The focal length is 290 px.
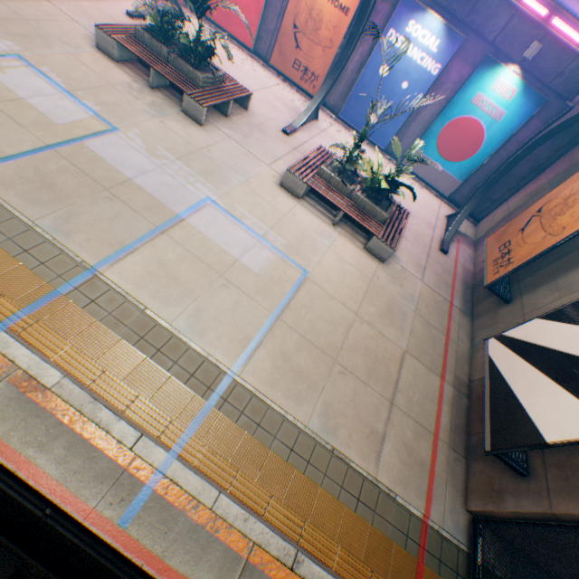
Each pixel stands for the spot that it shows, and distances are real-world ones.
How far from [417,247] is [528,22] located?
25.4 ft

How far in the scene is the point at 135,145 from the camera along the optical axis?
7.17 meters

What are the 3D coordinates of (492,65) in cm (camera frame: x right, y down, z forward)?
(705, -777, 1005)

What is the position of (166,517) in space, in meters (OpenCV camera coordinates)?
(-1.59, 2.95, 3.76)

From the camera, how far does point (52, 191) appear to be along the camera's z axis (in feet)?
18.2

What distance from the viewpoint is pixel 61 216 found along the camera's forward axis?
5.36 m

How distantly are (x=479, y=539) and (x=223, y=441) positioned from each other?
5.04 meters

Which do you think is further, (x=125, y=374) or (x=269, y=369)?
(x=269, y=369)

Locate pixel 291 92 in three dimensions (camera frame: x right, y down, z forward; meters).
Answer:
(0.10, -8.91, 13.11)

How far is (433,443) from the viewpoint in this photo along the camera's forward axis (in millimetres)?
6004

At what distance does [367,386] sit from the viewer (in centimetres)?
610

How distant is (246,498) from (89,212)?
5.79 m

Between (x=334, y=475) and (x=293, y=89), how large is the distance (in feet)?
49.1

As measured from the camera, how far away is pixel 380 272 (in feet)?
27.8

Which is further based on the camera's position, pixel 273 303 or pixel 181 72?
pixel 181 72

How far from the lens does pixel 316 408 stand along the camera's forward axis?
5363 millimetres

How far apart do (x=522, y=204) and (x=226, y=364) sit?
1238cm

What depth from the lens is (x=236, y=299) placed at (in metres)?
5.94

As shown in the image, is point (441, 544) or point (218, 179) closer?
point (441, 544)

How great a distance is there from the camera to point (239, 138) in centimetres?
925

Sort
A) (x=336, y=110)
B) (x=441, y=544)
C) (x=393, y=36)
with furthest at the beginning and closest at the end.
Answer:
(x=336, y=110), (x=393, y=36), (x=441, y=544)

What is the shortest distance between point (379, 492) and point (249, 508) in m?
2.35

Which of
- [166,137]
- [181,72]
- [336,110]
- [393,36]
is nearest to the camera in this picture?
[166,137]
